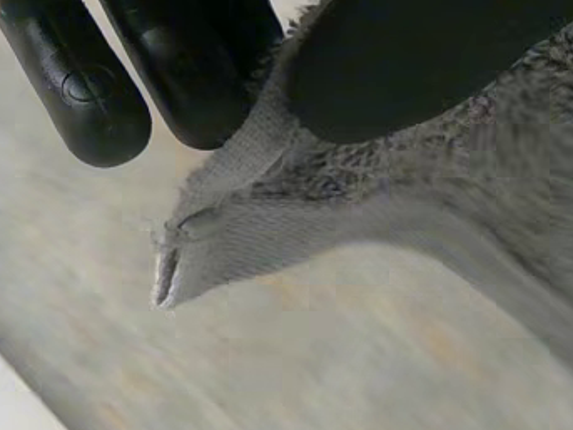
Check if the spot at column 2, row 241 is closer to camera than the spot at column 565, row 325. Answer yes or no. Answer: No
How much distance lies between the spot at column 2, row 241 and the spot at column 107, row 387, point to point? Answer: 0.184 m
Taking the spot at column 510, row 275 as the closer one, how much farther is the spot at column 62, row 221? Answer: 0.126 m
Distance from the spot at column 510, row 275 to the spot at column 565, row 325? Answer: 0.052 m
How far off is the spot at column 111, row 410 from whoever took this picture? Answer: 0.597 m
